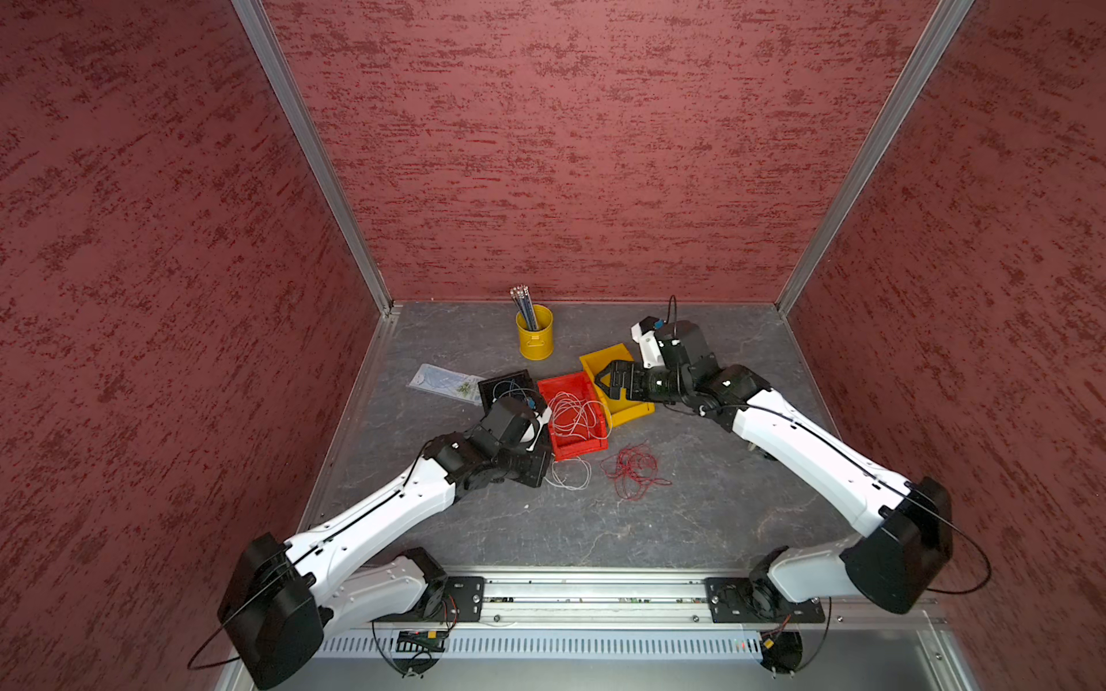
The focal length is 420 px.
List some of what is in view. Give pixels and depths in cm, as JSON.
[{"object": "yellow metal cup", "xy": [533, 346], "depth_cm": 106.1}, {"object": "red cable tangle", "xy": [631, 470], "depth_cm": 92.0}, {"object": "bundle of metal rods", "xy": [521, 293], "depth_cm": 100.8}]
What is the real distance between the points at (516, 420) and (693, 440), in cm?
52.1
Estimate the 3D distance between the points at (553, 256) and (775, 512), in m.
0.799
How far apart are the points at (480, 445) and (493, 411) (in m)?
0.053
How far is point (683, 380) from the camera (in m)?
0.597
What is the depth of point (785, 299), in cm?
122.6
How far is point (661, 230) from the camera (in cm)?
107.3
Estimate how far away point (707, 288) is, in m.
1.238
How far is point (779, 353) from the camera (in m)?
1.130
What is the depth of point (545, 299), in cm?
126.8
